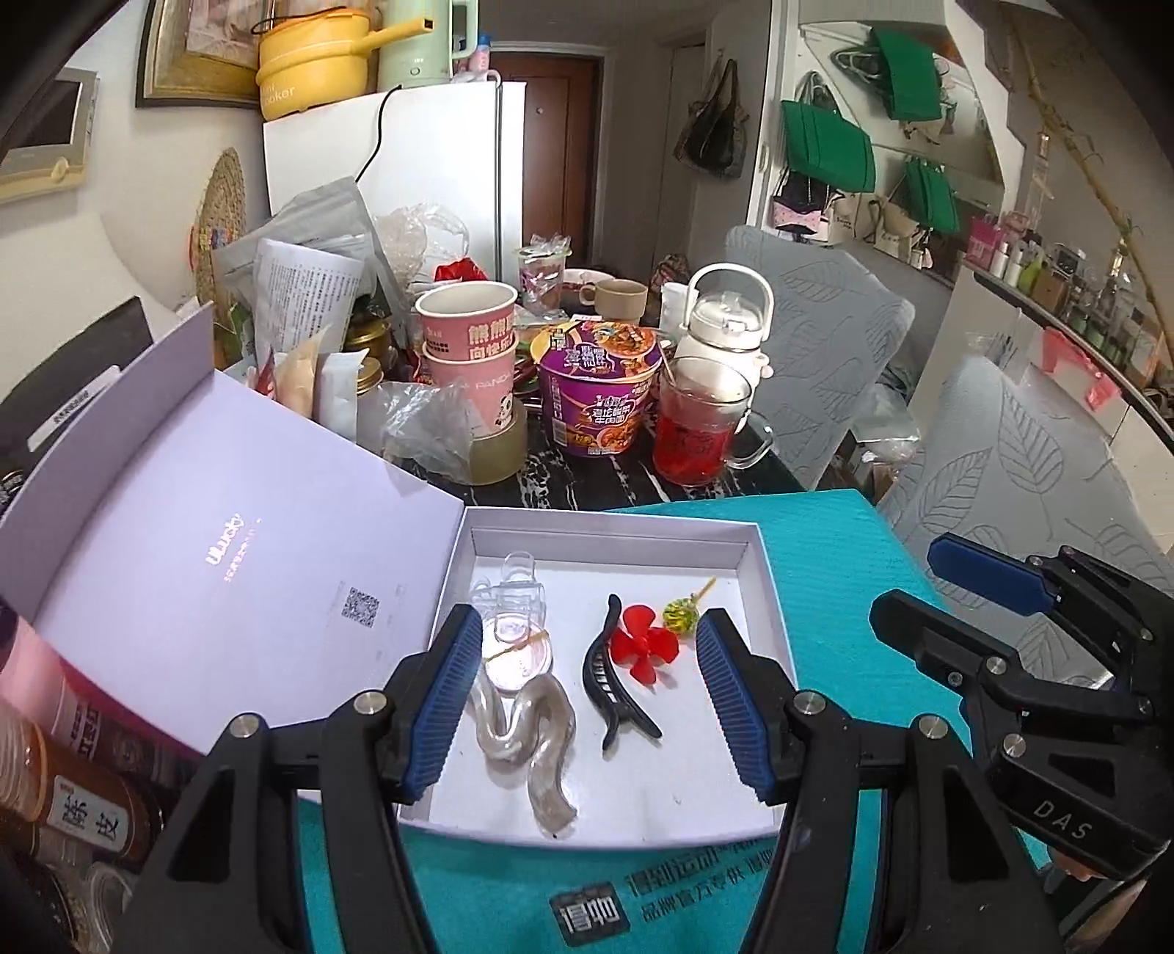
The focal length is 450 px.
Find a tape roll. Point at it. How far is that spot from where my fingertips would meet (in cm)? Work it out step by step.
Where the fingertips would meet: pixel (584, 614), depth ≈ 13.1 cm
Tape roll: pixel (500, 456), depth ≈ 43.1 cm
Ahead = object depth - fingertip depth = 43.1 - 13.1 = 30.0 cm
Right of the fingertips ≈ -8.2 cm
Down from the fingertips ≈ -7.4 cm
Total distance = √(ahead² + right² + down²) = √(30.0² + (-8.2)² + (-7.4)²) = 32.0 cm
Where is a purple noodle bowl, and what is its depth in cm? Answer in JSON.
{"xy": [599, 390], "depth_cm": 40.7}
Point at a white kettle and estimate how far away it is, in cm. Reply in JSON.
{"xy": [727, 323], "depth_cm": 40.5}
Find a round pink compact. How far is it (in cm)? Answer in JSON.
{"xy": [519, 665], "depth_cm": 28.6}
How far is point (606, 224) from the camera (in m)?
3.158
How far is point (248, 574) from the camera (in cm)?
18.9
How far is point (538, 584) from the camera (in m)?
0.335
